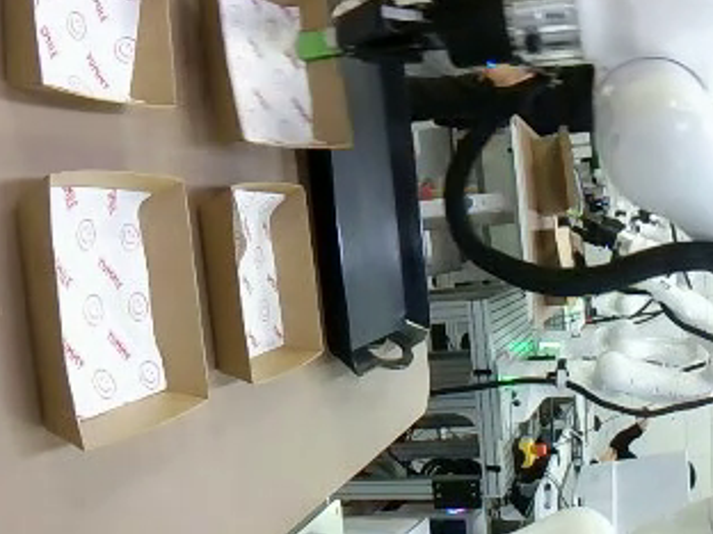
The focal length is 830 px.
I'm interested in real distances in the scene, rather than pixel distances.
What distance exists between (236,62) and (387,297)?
39.7 cm

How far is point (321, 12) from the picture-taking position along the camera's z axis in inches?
31.94

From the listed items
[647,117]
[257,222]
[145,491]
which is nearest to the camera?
[145,491]

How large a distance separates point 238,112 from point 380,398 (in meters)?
0.426

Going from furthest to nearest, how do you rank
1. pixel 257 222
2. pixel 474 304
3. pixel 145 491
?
1. pixel 474 304
2. pixel 257 222
3. pixel 145 491

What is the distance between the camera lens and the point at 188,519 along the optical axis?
53.7 centimetres

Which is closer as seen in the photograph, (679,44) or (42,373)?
(42,373)

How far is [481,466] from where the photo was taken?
2.556m

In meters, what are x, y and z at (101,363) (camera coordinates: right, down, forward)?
(-0.150, 0.055, 0.470)

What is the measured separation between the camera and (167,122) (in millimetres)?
575

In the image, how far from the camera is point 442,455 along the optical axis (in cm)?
273.3

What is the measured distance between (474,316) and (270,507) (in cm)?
199.7

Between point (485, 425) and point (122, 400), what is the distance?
82.60 inches

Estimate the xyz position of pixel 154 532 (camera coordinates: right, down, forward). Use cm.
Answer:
(-13.0, 16.7, 49.8)

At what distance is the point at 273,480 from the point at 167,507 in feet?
0.529

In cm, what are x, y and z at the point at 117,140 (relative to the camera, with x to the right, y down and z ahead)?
(-15.1, -8.4, 51.2)

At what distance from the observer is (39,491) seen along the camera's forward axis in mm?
405

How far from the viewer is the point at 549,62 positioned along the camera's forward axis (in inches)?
24.46

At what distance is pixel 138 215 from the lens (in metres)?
0.515

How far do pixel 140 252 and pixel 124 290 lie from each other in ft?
0.102

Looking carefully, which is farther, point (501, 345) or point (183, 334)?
point (501, 345)

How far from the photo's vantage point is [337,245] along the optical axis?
796 millimetres
